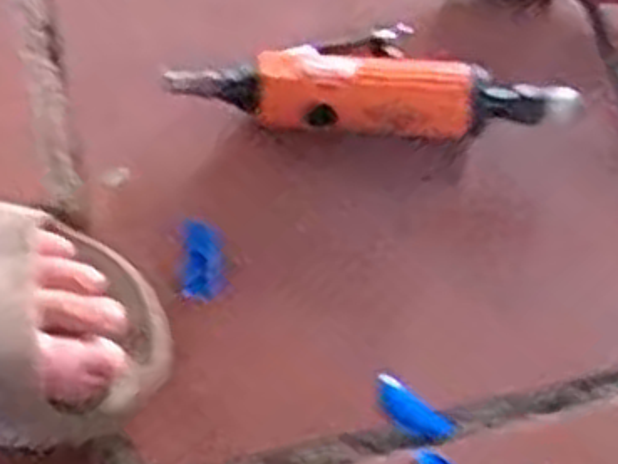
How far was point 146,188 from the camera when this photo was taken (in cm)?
64.3

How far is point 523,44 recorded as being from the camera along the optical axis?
691 mm

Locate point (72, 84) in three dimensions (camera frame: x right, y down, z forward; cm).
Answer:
(-12.9, -8.1, 66.6)

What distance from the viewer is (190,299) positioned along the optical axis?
2.028 feet

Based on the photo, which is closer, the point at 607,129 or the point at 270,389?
the point at 270,389

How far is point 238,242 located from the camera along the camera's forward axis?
631 mm

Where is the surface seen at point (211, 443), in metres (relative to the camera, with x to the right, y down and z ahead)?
(-0.046, 0.100, 0.583)

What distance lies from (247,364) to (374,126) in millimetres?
143

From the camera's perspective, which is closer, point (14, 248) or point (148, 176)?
point (14, 248)

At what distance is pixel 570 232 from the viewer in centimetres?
64.2

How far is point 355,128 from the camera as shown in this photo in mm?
641

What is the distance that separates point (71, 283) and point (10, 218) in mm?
45

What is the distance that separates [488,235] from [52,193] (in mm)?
231

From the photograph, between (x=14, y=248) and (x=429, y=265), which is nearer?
(x=14, y=248)

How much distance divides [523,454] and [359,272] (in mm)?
126

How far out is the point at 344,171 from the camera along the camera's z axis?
641 mm

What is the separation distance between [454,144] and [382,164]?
0.040 m

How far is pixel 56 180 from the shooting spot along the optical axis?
0.646 metres

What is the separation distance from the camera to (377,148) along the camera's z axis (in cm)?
64.3

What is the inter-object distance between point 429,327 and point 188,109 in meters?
0.174

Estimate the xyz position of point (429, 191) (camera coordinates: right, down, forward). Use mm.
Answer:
(64, -22, 644)
